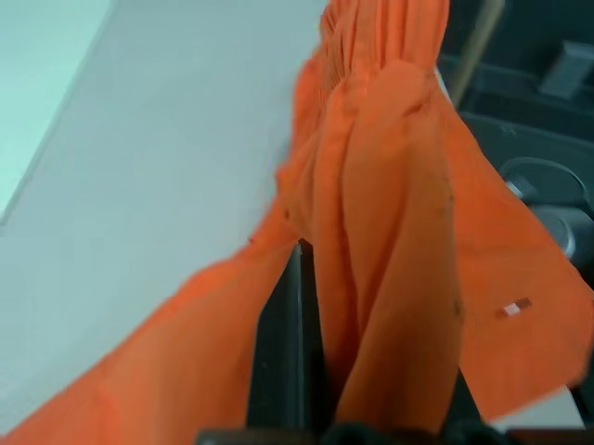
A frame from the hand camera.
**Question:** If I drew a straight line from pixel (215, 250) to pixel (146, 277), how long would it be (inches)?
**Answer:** ~1.9 inches

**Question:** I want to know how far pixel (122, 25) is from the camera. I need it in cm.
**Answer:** Looks like 41.5 centimetres.

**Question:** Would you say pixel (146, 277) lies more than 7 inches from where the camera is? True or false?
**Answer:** True.

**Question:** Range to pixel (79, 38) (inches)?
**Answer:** It's about 15.6 inches away.

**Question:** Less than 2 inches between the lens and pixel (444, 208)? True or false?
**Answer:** False.

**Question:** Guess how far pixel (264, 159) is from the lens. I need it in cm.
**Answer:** I'd estimate 30.4 centimetres.

